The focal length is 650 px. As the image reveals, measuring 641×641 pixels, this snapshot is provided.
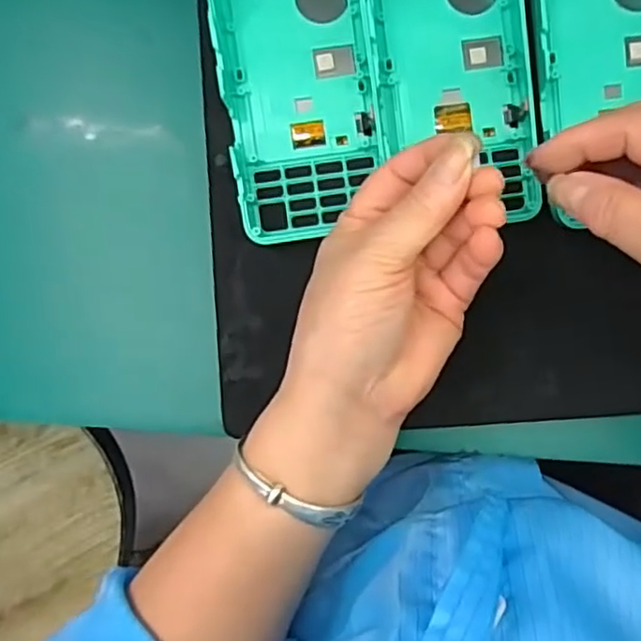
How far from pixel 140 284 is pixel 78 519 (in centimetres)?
23.2

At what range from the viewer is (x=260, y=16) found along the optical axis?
1.128ft

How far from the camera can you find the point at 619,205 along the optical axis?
0.740ft

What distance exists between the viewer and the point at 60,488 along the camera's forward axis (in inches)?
24.78

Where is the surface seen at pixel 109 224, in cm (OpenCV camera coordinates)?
(-19.9, -9.1, 65.4)

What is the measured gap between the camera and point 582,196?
9.49 inches

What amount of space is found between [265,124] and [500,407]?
18.8 cm

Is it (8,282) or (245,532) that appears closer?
(245,532)

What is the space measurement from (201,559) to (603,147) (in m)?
0.228

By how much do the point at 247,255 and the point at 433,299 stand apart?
0.355 ft

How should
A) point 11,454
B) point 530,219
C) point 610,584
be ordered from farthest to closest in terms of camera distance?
1. point 11,454
2. point 530,219
3. point 610,584

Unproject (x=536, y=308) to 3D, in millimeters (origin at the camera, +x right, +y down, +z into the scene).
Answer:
(110, -6, 322)

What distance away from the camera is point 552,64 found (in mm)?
325

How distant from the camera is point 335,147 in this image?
33.8 centimetres

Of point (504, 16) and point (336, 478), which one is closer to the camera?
point (336, 478)

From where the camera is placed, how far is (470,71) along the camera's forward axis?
0.332 meters

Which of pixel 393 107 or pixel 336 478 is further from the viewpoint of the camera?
pixel 393 107

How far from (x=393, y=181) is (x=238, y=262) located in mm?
103

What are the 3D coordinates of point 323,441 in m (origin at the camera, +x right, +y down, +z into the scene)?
(0.002, 0.049, 0.262)

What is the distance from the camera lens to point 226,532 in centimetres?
27.4

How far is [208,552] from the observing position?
276 millimetres

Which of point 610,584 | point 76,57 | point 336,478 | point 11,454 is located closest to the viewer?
point 610,584

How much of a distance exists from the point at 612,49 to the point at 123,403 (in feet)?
1.250
